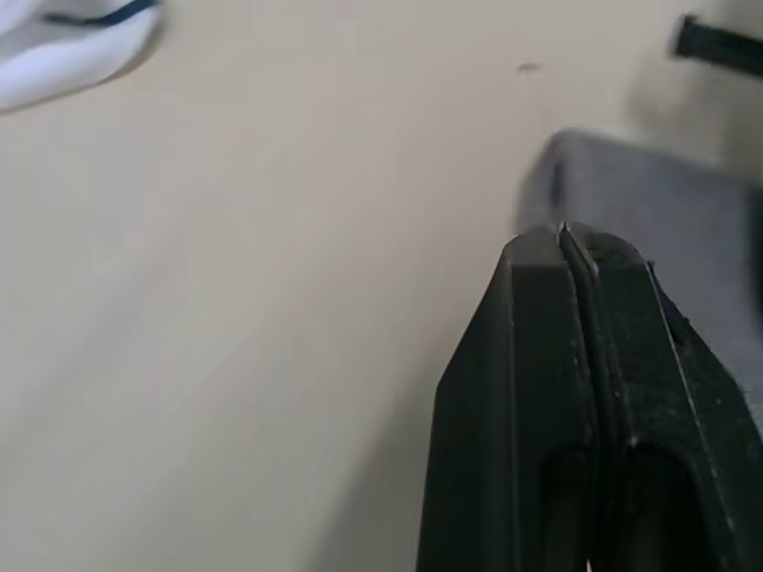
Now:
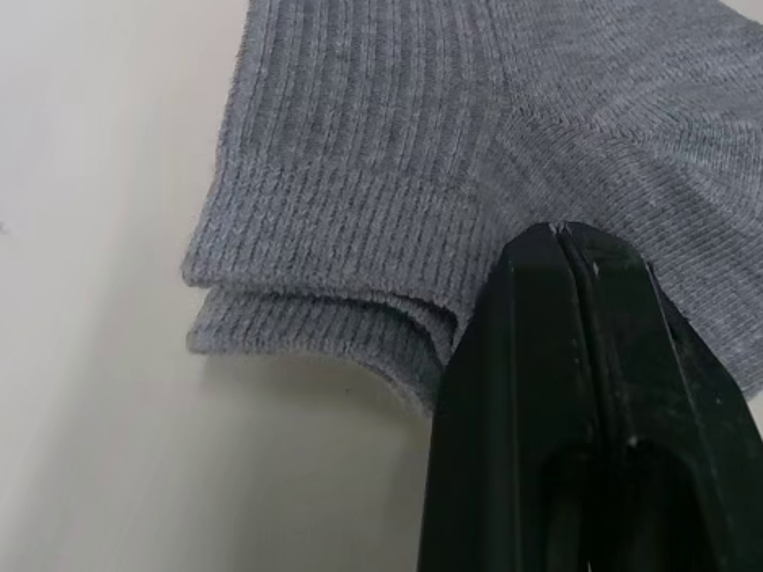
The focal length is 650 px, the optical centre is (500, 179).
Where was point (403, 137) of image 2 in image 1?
hidden
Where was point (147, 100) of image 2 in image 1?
[446, 259]
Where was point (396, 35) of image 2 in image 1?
hidden
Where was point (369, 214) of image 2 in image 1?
hidden
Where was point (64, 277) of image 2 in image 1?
[387, 359]
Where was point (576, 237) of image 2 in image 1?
on the gripper
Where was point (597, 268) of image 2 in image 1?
on the gripper
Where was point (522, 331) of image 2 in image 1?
on the gripper
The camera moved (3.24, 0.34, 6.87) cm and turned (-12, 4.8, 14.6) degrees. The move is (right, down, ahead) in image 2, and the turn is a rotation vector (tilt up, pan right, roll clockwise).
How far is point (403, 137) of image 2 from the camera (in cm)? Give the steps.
Same point in image 1: hidden, so can't triangulate
Depth ≈ 9.6 cm
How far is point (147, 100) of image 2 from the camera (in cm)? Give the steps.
Same point in image 1: (446, 259)
Lens distortion: small
Without the rotation = (446, 259) rotated by (12, -4.8, -14.6) degrees = (396, 142)
Disparity in x = 396 - 147 = 249 px
Pixels from centre = 396 - 500 = -104 px
Depth = (focal length * move right - pixels from centre * move ahead) / disparity = (650 * 3.24 - (-104) * 6.87) / 249 = (2106 - (-714.48)) / 249 = 2820.48 / 249 = 11.3 cm
